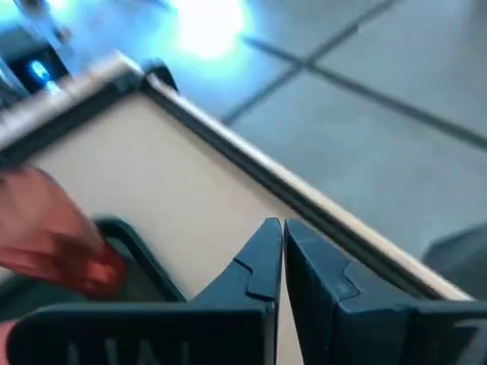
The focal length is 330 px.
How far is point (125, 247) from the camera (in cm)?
44.0
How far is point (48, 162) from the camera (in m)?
0.583
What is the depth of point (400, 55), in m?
2.028
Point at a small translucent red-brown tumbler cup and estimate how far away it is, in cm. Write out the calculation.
Position in the image: (25, 229)
Edges: (30, 276), (62, 189)
Size in the image = √((62 − 30)² + (276 − 189)²) = 93 px
Real size ≈ 8.7 cm
Distance = focal length × real size ÷ size in the image = 330 × 8.7 ÷ 93 = 30.9 cm
